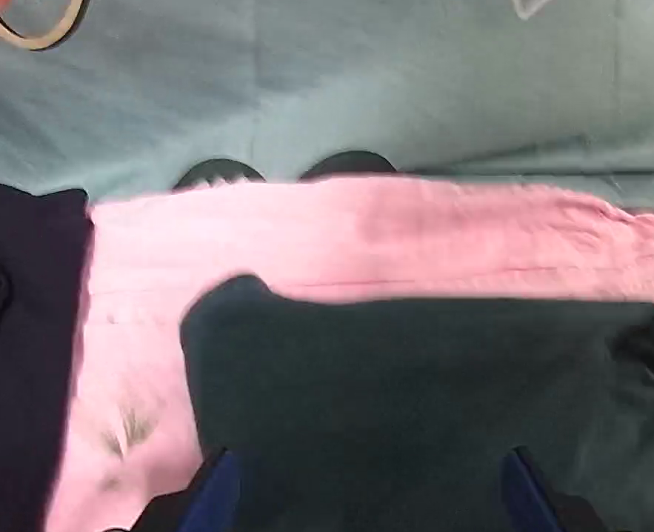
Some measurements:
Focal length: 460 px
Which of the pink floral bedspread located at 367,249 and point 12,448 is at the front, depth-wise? point 12,448
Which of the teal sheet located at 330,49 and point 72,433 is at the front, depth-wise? point 72,433
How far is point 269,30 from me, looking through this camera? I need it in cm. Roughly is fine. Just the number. 22
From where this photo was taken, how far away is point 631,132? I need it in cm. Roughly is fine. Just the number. 26
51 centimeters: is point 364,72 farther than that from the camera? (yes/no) No.
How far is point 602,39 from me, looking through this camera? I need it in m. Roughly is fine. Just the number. 0.22
